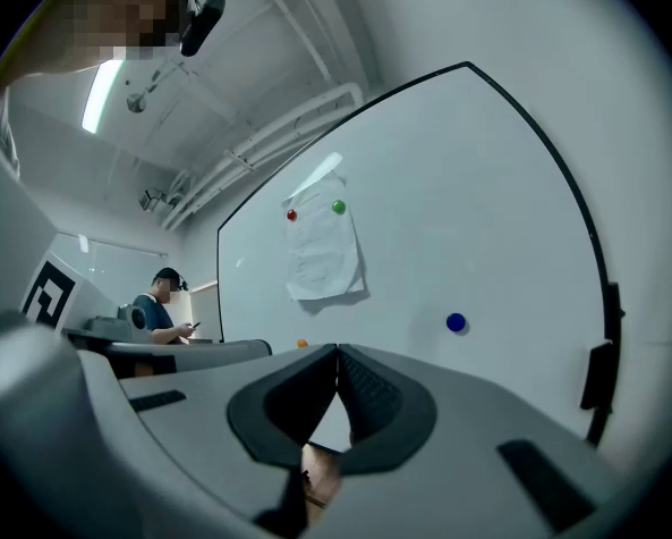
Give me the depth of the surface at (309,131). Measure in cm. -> Maybe 133.2 centimeters.
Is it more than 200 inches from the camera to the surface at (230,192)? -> No
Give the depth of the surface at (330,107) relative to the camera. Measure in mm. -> I'd estimate 1294 millimeters.
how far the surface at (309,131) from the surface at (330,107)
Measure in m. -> approx 0.351 meters
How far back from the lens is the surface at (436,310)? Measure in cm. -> Depth: 25.6 centimeters.
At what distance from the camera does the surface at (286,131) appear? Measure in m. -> About 1.376 meters.
